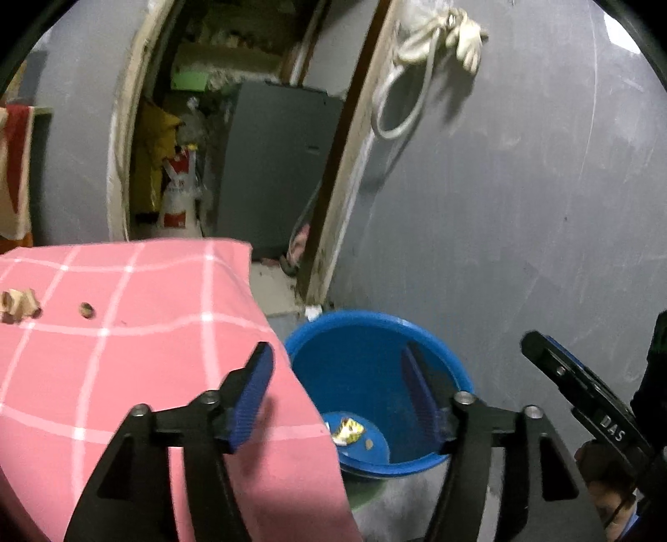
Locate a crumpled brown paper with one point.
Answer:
(17, 304)

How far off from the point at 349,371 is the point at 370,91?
0.810 meters

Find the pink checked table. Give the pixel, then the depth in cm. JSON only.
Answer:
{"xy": [125, 342], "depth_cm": 15.2}

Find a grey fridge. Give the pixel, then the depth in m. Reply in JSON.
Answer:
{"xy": [275, 167], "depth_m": 1.008}

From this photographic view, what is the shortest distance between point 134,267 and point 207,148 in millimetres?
1296

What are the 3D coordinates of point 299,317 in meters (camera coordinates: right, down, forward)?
(-0.144, 0.148, 1.017)

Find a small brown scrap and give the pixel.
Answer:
(86, 309)

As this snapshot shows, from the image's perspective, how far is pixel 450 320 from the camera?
0.671 meters

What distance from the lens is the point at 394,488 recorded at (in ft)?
1.428

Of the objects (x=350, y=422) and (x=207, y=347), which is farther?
(x=350, y=422)

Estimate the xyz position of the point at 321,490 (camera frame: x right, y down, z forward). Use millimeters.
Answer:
(-9, 135, 125)

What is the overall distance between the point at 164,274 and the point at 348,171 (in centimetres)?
71.1

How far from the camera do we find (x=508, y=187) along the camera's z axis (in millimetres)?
487

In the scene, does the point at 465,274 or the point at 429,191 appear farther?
the point at 429,191

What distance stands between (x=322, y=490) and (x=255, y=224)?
3.674 ft

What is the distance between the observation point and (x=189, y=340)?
0.169 m

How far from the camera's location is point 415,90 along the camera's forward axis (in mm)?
612

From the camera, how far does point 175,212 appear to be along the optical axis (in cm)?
129.4

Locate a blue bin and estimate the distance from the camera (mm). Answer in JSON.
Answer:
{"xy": [375, 334], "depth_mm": 419}

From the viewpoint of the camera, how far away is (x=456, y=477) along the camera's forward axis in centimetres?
4.3

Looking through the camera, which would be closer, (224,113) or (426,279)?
(426,279)

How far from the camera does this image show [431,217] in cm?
70.1

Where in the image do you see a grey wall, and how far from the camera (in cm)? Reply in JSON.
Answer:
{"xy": [521, 209], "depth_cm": 46.8}
